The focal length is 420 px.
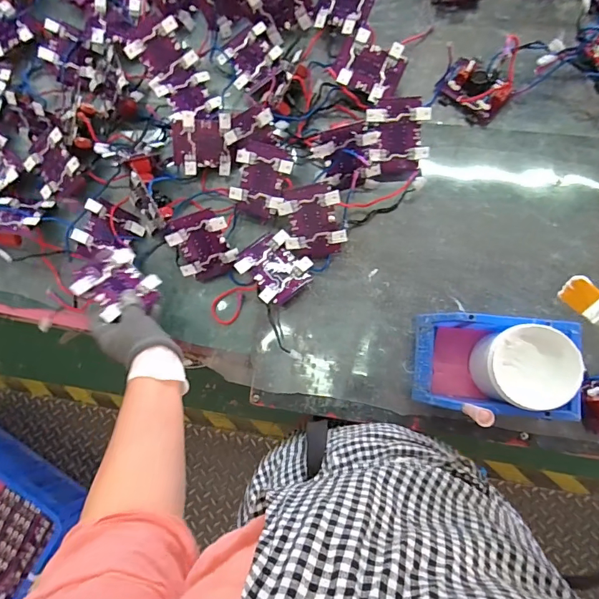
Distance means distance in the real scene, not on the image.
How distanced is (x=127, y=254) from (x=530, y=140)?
1.954ft

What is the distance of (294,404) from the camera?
599 millimetres

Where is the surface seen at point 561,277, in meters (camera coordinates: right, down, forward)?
(0.359, -0.030, 0.583)

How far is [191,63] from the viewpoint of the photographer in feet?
2.18

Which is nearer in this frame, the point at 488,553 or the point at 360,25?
the point at 488,553

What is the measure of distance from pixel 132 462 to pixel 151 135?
0.51m

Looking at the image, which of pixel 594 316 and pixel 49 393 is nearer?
pixel 594 316

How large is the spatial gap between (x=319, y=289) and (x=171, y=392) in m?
0.25

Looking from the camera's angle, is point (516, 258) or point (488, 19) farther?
point (488, 19)

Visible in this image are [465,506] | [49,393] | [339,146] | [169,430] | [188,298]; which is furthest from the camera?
[49,393]

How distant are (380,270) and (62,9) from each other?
70.5 centimetres

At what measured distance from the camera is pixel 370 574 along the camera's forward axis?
220 mm

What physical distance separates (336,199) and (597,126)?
1.324ft

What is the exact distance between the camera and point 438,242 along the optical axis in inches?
23.86

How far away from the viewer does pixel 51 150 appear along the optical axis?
0.65m

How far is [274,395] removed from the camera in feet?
1.99

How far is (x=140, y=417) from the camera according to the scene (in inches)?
17.52

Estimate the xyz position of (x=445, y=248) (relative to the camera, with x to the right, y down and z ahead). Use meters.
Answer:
(0.207, -0.072, 0.604)

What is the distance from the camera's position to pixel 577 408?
1.599 ft

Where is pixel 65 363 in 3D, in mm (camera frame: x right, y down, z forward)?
(-797, 218, 1449)

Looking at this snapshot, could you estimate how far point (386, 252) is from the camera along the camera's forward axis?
613 millimetres

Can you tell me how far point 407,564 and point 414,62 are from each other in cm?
67.6

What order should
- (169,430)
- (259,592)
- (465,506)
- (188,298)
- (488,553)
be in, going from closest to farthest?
(259,592), (488,553), (465,506), (169,430), (188,298)
